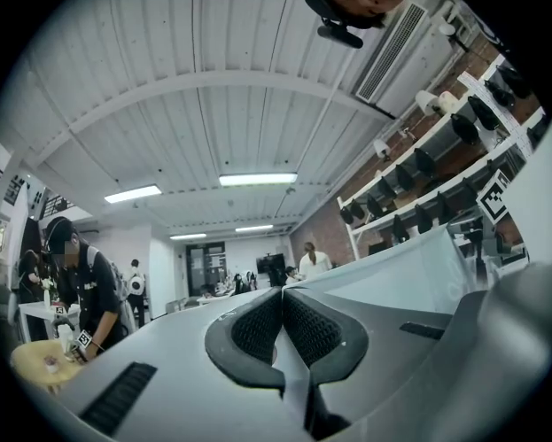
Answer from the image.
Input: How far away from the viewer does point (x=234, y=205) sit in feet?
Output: From the viewpoint of this photo, point (x=234, y=205) is 11.3 ft away.
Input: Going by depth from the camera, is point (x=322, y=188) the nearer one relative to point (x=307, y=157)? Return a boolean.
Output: False
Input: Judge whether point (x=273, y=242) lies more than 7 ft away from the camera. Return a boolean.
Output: True
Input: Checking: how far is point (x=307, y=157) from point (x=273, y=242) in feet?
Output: From point (x=307, y=157) to point (x=273, y=242) it is 11.4 ft.
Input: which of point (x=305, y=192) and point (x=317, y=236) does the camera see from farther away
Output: Between point (x=305, y=192) and point (x=317, y=236), the more distant from the lens is point (x=317, y=236).
